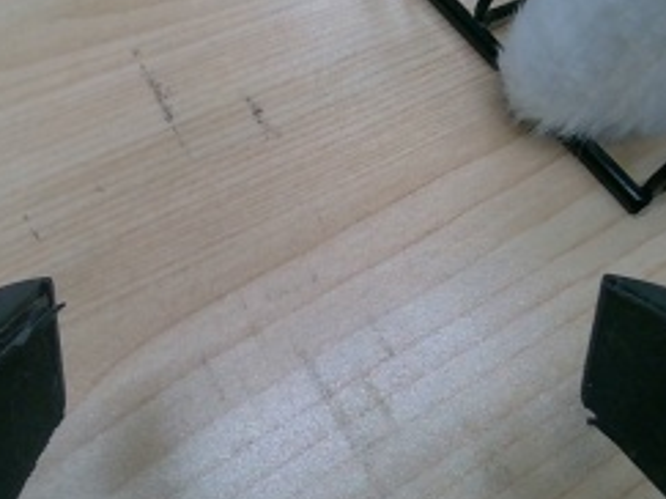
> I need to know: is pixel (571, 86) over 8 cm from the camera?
Yes.
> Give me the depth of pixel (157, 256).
Approximately 13.4 cm.
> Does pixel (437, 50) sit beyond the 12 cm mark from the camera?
Yes.
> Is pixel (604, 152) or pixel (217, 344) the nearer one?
Pixel (217, 344).
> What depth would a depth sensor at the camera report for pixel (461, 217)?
Approximately 14.2 cm.
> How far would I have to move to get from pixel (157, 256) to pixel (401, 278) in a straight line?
Approximately 5.6 cm.
